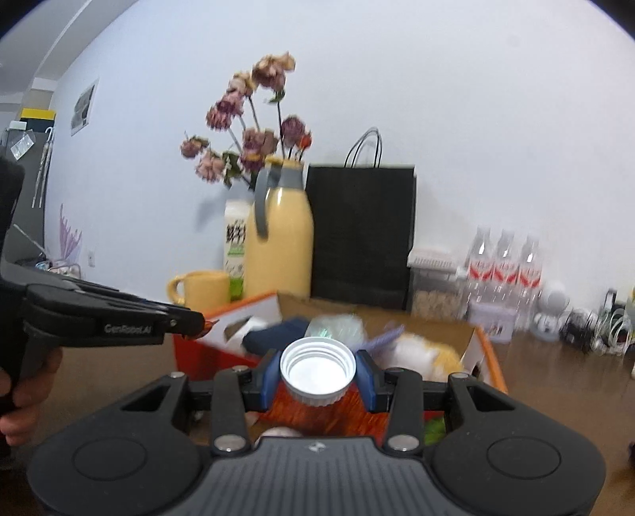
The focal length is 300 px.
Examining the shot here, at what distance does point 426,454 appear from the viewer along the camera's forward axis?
5.3 centimetres

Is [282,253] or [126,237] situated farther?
[126,237]

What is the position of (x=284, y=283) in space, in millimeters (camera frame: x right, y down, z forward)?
(-65, -5, 558)

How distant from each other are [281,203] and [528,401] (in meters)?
0.524

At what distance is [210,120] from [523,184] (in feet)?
2.577

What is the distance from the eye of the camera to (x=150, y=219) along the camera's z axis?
1040 millimetres

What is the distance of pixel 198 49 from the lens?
83.1 cm

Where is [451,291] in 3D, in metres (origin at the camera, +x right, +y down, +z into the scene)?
(0.270, 0.009, 0.555)

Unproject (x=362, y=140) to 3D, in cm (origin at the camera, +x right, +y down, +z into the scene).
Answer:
(11.2, -37.2, 68.3)

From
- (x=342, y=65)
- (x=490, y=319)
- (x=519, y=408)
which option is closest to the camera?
(x=519, y=408)

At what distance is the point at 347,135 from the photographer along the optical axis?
0.702 m

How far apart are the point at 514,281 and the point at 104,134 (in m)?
1.897

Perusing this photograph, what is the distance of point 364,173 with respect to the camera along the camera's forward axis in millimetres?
603

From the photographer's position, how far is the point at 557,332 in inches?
20.78

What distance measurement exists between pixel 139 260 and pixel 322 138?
3.006 ft

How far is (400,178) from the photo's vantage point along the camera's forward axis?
56.2 centimetres

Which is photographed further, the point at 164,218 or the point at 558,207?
the point at 164,218

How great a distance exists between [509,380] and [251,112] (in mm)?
947

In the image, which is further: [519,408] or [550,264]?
[550,264]

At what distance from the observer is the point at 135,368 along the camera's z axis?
1.063 ft

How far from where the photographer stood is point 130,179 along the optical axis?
3.492 ft

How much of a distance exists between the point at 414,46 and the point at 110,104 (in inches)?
61.22

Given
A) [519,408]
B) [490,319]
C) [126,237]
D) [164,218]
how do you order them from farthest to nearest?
[126,237] > [164,218] > [490,319] > [519,408]
